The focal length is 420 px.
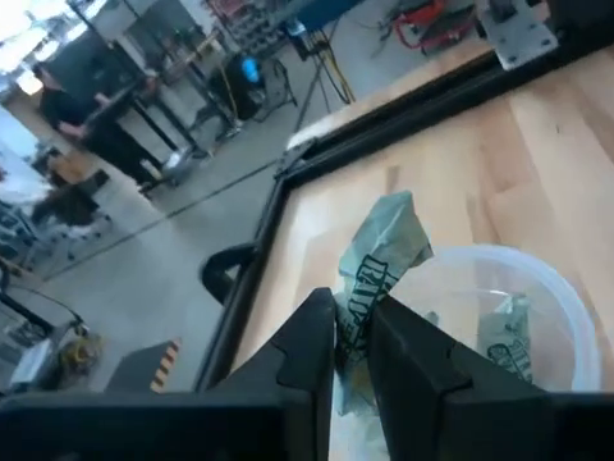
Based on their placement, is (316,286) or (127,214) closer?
(316,286)

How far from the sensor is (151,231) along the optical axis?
369.9 cm

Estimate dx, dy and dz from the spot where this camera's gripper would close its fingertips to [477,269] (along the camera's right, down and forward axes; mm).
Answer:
(63, -3, 71)

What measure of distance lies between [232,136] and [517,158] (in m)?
4.07

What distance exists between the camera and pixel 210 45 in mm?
3631

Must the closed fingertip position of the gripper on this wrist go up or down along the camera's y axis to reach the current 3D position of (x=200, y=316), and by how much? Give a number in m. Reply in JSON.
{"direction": "down", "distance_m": 0.430}

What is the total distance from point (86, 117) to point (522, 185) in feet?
13.72

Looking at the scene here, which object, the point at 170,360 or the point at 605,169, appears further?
the point at 170,360

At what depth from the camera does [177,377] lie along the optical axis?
74.65 inches

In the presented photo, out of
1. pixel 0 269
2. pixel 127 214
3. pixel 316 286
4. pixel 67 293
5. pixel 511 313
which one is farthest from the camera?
pixel 127 214

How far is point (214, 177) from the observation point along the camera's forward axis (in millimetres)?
3681

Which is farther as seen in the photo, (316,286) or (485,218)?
(316,286)

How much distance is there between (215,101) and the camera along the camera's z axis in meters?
3.88

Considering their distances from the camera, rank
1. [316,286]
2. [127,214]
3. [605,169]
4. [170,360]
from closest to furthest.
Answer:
[605,169] → [316,286] → [170,360] → [127,214]

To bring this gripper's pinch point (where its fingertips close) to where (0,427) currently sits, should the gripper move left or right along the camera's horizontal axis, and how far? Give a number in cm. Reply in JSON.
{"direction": "left", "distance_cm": 3.8}

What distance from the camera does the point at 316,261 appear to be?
15.64 inches

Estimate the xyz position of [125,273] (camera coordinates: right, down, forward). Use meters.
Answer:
(-1.430, 0.339, 3.278)

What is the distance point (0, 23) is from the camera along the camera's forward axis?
12.465 feet

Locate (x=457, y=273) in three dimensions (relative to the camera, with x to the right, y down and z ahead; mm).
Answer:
(68, 20, 187)

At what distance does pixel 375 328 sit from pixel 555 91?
1.236 ft

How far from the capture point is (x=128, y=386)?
6.767 ft

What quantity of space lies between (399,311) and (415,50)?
3188mm

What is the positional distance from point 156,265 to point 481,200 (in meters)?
2.98

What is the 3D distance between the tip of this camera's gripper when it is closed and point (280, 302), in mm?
280

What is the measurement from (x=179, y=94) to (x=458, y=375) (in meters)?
4.31

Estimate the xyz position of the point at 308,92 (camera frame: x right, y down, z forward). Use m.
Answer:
(0.018, -1.241, 3.756)

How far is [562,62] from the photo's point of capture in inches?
15.26
